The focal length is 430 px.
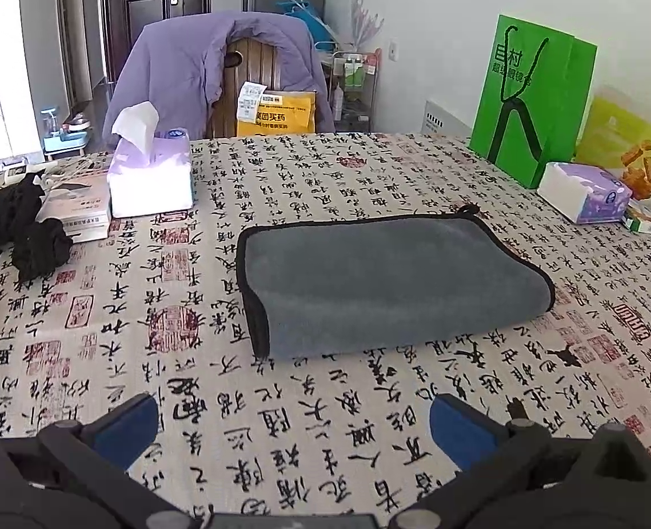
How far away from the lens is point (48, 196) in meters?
0.468

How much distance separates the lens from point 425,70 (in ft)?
5.337

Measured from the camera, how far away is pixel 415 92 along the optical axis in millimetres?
1735

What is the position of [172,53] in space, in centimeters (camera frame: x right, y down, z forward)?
(-36.6, -52.9, 92.0)

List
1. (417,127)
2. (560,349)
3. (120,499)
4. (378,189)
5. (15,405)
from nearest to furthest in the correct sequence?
1. (120,499)
2. (15,405)
3. (560,349)
4. (378,189)
5. (417,127)

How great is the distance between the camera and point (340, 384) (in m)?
0.318

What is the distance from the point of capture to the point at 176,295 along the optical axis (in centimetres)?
37.8

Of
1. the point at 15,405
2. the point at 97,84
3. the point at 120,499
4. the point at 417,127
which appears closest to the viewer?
the point at 120,499

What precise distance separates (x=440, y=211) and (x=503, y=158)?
9.83 inches

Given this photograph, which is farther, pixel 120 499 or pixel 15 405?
pixel 15 405

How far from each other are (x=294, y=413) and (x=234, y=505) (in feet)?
0.270

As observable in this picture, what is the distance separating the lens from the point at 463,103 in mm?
1411

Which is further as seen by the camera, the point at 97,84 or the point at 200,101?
the point at 97,84

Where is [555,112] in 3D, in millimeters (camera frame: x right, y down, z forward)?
(366, -243, 578)

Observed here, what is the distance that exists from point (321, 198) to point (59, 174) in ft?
1.258

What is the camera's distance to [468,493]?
64 mm

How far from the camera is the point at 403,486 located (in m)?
0.252

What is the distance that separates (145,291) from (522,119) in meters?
0.627

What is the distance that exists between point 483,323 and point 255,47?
3.052ft

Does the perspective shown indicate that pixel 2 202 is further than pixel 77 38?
No

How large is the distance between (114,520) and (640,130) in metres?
0.915

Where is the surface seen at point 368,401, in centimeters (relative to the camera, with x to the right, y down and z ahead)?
(3.3, 10.1, 30.8)

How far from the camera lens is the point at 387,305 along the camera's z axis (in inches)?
14.28
